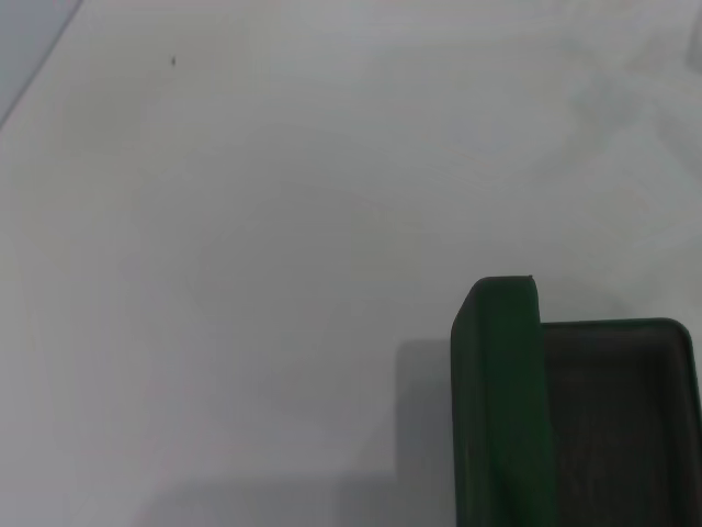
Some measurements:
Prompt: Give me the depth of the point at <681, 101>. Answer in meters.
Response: About 0.274 m.

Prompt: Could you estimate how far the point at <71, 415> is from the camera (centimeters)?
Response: About 28.4 cm.

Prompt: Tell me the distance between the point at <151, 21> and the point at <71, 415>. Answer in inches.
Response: About 7.8 in.

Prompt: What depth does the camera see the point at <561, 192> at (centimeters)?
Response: About 27.2 cm.

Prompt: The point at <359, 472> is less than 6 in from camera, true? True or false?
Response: False.

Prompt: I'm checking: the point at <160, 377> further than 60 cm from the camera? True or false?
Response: False.

